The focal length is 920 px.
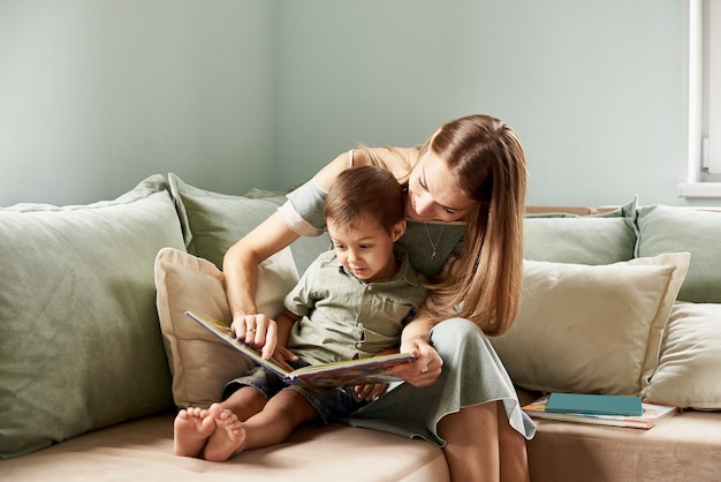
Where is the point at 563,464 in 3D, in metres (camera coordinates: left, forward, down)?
(-0.40, 1.80, 0.44)

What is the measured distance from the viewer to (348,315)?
72.2 inches

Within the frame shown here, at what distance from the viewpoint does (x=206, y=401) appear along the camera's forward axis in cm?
179

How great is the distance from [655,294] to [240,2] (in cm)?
158

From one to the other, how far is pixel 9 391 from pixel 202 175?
1289 mm

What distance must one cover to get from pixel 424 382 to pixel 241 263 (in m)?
0.48

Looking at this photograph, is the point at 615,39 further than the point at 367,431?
Yes

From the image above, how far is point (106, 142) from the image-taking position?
228 cm

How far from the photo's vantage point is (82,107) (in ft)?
7.19

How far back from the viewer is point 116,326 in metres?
1.71

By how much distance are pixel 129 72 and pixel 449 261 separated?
1.01 meters

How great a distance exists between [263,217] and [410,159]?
560mm

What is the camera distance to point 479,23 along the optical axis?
2846 millimetres

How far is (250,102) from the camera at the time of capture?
9.75 feet

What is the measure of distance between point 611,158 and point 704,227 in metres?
0.48

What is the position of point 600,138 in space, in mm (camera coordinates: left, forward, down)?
(-710, 2725, -301)

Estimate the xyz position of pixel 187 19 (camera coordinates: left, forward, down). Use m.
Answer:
(0.49, 2.60, -0.63)

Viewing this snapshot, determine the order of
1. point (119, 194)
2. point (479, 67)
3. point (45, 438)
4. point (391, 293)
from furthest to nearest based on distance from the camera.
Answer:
1. point (479, 67)
2. point (119, 194)
3. point (391, 293)
4. point (45, 438)

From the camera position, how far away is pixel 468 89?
9.43ft

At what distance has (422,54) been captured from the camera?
2934mm

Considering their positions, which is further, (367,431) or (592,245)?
(592,245)

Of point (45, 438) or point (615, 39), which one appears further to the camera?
point (615, 39)

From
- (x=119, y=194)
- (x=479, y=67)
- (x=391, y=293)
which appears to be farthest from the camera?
(x=479, y=67)
